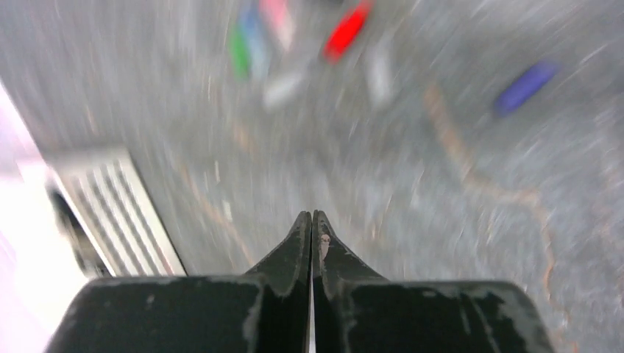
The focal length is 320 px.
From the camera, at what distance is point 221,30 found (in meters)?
0.257

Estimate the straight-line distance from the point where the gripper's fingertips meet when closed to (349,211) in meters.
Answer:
0.138

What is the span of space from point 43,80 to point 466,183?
1.580 feet

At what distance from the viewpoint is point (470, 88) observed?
0.666 ft

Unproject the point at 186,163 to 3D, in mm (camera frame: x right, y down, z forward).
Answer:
(-141, -15, 343)

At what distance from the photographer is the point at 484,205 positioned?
0.232 meters

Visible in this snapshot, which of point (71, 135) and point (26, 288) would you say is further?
point (26, 288)

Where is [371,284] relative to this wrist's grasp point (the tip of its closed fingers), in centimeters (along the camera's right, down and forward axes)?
(0.8, -0.7, -11.5)

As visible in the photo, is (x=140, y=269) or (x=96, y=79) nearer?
(x=96, y=79)

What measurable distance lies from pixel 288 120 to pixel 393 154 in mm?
91

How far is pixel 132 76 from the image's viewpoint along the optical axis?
12.58 inches

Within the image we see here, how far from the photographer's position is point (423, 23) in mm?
198

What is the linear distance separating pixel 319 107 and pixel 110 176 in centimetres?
25.6

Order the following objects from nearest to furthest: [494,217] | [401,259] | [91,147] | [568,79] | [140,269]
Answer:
[568,79]
[494,217]
[401,259]
[140,269]
[91,147]

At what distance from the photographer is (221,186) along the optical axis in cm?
33.6

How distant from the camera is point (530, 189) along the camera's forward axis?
0.214 meters

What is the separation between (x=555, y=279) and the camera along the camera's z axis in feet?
0.767

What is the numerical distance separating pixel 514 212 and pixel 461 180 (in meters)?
0.043

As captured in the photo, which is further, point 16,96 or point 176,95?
point 16,96

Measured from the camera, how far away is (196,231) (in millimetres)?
389

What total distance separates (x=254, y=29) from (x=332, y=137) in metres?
0.101

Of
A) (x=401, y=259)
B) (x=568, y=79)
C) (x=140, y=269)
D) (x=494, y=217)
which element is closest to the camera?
(x=568, y=79)

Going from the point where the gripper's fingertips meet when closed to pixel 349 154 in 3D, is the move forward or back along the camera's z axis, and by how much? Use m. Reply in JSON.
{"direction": "forward", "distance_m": 0.110}

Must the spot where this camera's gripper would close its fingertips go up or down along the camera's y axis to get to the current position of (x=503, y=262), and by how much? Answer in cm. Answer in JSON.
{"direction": "down", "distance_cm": 4.7}

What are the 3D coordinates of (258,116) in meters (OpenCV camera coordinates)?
(-0.051, -0.053, 0.279)

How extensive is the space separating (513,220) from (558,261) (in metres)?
0.044

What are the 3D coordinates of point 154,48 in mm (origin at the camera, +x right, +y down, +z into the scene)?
(-150, -120, 293)
